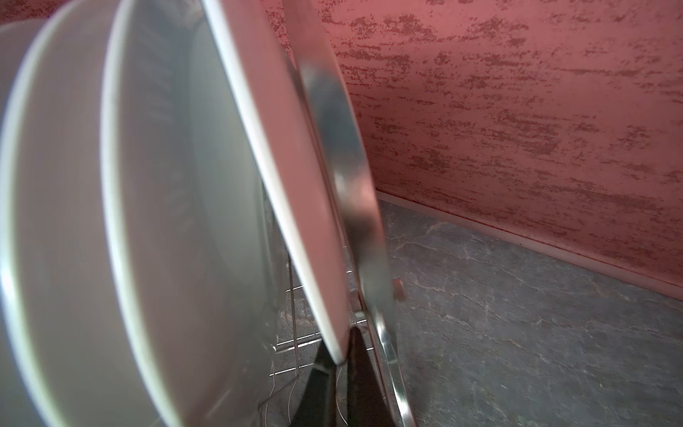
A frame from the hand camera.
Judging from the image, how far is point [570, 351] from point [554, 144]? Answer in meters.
Looks like 0.265 m.

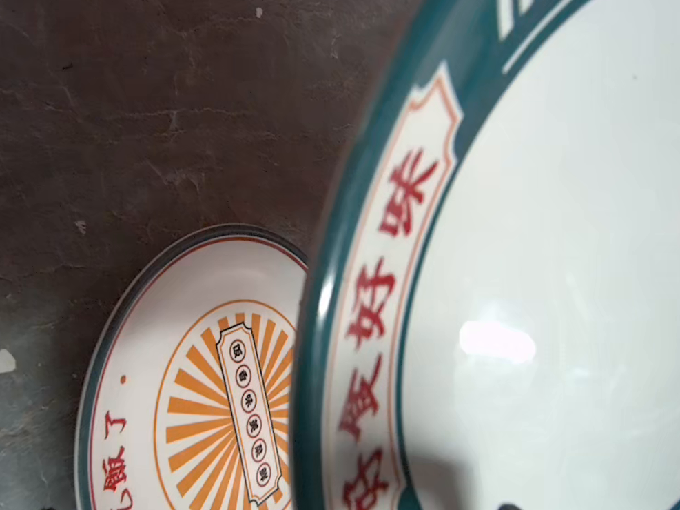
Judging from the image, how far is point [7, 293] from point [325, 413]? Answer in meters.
Looks like 0.158 m.

